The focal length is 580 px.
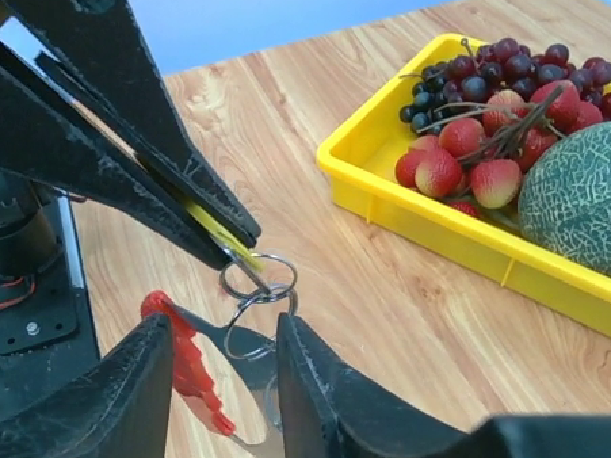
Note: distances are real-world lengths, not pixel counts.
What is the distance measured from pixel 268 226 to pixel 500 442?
1.688ft

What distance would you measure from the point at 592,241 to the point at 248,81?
42.7cm

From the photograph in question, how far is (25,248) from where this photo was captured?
465mm

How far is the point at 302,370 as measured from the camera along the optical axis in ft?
0.34

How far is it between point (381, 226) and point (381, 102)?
0.404 ft

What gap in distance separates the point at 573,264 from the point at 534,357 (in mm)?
76

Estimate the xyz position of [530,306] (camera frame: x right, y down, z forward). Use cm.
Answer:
(17.8, 6.3, 49.0)

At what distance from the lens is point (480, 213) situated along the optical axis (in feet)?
1.77

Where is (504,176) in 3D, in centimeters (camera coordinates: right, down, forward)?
(15.3, -4.0, 48.1)

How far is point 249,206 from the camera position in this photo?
566 millimetres

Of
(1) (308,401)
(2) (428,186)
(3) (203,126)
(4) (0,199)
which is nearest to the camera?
(1) (308,401)

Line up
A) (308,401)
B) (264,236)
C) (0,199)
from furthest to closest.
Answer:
(264,236) → (0,199) → (308,401)

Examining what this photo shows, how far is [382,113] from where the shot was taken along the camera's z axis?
587 millimetres

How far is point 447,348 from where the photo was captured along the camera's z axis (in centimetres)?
46.2

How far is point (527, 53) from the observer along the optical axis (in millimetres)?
570

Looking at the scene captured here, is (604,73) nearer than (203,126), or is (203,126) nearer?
(604,73)

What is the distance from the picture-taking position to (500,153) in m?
0.50

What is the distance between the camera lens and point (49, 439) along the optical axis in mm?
66

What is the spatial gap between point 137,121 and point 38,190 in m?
0.37

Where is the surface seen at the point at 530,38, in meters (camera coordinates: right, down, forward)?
(0.268, -0.230, 0.756)

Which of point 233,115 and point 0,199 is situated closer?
point 0,199

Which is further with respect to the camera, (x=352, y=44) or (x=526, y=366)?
(x=352, y=44)

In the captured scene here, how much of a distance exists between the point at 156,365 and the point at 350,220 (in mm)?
447
